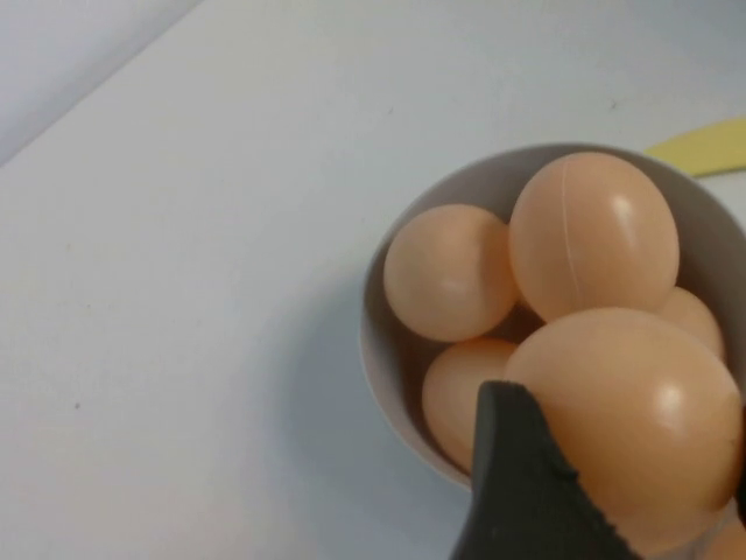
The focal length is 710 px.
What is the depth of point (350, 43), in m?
0.355
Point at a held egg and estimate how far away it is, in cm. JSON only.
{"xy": [642, 425], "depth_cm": 12.4}
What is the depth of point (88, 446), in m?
0.288
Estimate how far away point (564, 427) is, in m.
0.130
